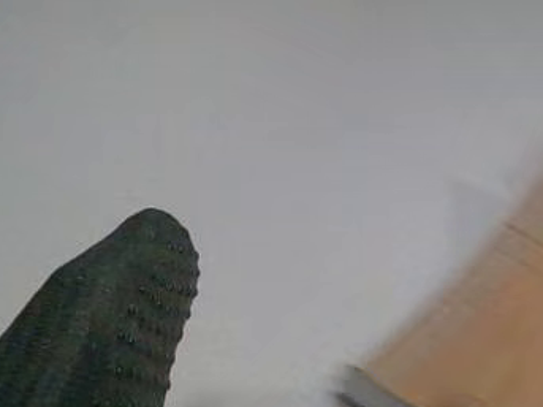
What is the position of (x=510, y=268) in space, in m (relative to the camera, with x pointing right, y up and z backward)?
(0.100, -0.027, -0.263)

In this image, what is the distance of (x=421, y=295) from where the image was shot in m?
0.259

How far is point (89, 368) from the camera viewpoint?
6.8 cm

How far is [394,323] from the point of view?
9.72 inches

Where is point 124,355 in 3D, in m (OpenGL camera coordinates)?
(-0.017, -0.017, -0.077)

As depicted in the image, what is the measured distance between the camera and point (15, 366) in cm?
6.6

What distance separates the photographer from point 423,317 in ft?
0.814

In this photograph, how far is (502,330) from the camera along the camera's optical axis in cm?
23.7

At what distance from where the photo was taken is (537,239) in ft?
0.892

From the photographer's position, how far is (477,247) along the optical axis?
11.18 inches

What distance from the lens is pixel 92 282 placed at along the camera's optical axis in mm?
76
